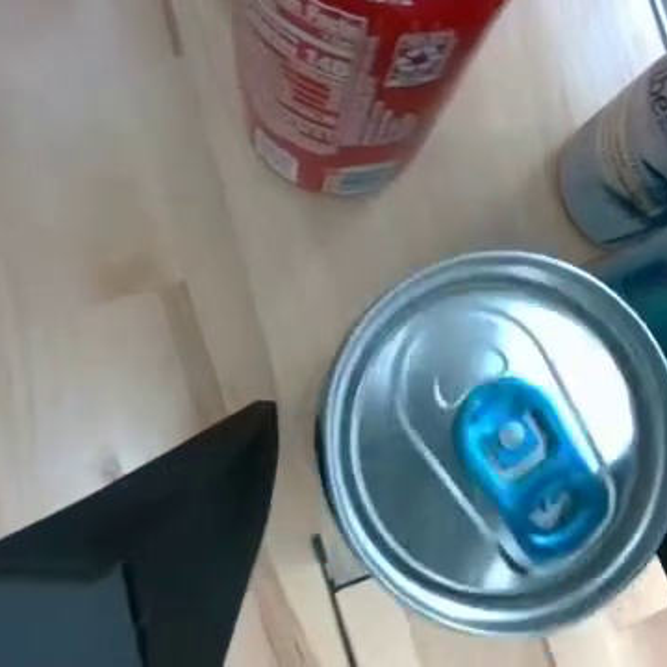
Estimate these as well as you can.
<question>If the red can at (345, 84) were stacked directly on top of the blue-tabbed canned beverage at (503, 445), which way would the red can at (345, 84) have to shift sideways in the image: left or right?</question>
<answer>right</answer>
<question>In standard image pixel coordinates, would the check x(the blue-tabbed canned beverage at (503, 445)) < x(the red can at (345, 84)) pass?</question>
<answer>no</answer>
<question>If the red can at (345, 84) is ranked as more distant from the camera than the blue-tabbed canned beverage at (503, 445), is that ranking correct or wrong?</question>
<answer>correct</answer>
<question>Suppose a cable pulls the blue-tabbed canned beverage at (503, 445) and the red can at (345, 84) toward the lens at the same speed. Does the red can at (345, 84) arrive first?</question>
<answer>no</answer>
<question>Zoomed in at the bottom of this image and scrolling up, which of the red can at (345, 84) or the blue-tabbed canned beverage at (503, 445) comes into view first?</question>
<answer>the blue-tabbed canned beverage</answer>
